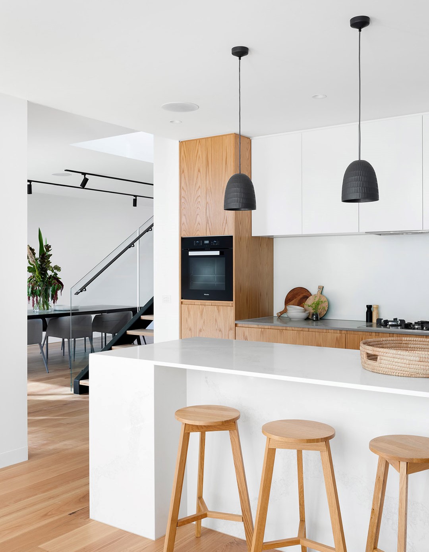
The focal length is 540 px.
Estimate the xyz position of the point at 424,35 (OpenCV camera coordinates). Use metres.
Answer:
(1.05, -1.21, 2.70)

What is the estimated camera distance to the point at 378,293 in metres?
4.63

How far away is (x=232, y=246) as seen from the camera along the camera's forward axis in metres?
4.63

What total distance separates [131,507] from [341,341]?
2.09 meters

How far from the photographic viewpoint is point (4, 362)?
3.64m

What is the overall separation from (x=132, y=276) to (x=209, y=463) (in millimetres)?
3860

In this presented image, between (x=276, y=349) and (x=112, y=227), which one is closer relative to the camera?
(x=276, y=349)

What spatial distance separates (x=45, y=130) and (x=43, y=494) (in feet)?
10.6

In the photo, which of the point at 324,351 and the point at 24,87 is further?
the point at 24,87

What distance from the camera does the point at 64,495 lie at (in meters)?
3.20

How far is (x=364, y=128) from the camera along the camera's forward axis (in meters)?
4.23

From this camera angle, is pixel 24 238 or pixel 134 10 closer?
pixel 134 10

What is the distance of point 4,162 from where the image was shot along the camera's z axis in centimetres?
365

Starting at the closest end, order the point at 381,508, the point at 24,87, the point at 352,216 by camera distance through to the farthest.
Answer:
the point at 381,508
the point at 24,87
the point at 352,216

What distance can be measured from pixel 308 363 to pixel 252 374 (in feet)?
1.09

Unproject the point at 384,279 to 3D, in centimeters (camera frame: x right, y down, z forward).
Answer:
(145, 3, 460)

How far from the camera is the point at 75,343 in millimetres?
6668

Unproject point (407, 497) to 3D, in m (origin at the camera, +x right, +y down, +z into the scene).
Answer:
(0.75, 0.86, 2.09)

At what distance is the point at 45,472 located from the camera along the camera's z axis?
3549mm

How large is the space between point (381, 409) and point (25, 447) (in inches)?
101

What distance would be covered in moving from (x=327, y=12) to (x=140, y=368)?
6.32 ft

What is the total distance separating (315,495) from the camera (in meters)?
2.50

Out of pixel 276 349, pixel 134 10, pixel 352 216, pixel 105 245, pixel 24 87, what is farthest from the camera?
pixel 105 245
